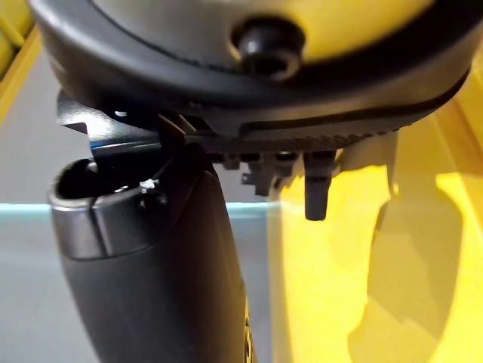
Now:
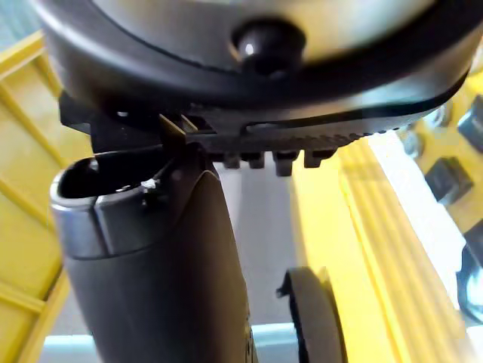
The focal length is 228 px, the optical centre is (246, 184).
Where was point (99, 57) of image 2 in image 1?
moved
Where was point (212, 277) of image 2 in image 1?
on the gripper
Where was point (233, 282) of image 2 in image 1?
on the gripper
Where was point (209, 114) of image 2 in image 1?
on the gripper
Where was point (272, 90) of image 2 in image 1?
on the gripper
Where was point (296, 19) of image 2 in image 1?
moved
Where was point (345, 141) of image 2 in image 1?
on the gripper
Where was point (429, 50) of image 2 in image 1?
on the gripper
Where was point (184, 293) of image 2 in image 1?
on the gripper
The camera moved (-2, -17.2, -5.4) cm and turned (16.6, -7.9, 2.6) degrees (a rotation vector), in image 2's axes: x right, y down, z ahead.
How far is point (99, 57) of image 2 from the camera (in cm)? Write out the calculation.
Match in image 1: it moved, so can't triangulate
Depth by eye ≈ 5.2 cm
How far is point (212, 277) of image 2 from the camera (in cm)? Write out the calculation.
Match in image 1: it moves with the camera, so can't triangulate
Depth by eye ≈ 7.0 cm
